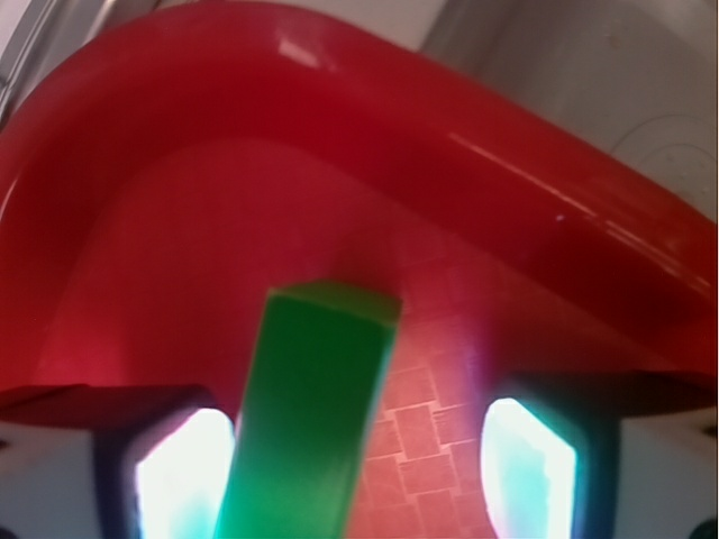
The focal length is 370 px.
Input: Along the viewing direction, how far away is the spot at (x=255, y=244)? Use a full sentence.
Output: The spot at (x=255, y=244) has a depth from the camera of 114 millimeters.
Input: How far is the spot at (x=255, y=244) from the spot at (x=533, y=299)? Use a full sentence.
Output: The estimated distance from the spot at (x=533, y=299) to the spot at (x=255, y=244) is 84 millimeters.
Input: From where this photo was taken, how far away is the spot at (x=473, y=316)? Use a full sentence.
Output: Along the camera's viewing axis, the spot at (x=473, y=316) is 107 millimeters out.
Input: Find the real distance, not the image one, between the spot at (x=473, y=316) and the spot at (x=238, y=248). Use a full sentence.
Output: The distance separating the spot at (x=473, y=316) and the spot at (x=238, y=248) is roughly 73 millimeters.
